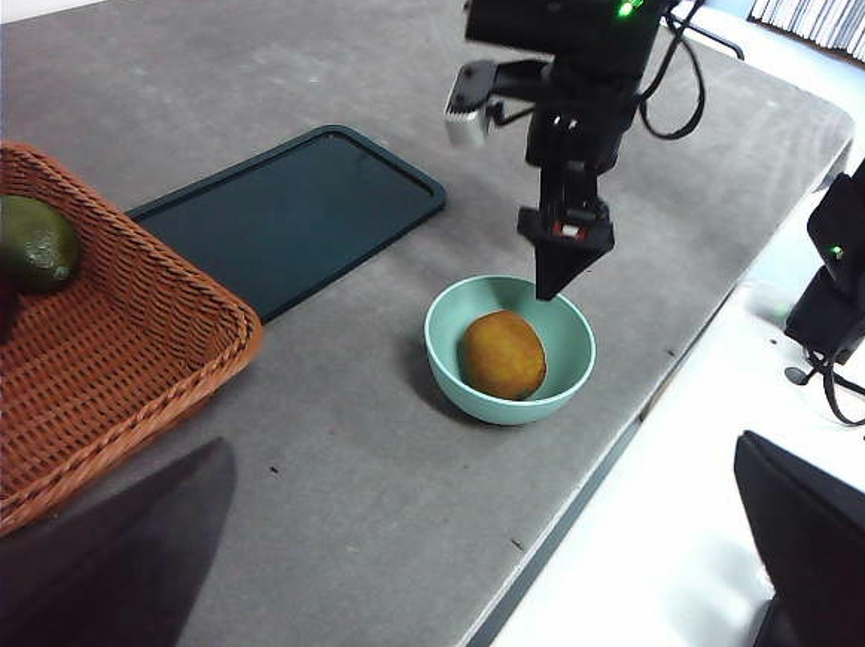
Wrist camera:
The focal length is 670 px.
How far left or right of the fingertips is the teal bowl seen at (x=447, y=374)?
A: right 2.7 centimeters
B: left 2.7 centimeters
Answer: B
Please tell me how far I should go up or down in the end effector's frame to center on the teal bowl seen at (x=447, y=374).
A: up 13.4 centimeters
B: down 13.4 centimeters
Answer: B
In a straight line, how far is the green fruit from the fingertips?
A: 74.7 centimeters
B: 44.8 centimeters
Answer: B
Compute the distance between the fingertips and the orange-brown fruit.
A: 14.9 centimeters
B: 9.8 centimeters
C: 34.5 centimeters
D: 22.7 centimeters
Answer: C
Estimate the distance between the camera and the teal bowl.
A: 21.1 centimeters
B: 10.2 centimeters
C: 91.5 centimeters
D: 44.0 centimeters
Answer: D
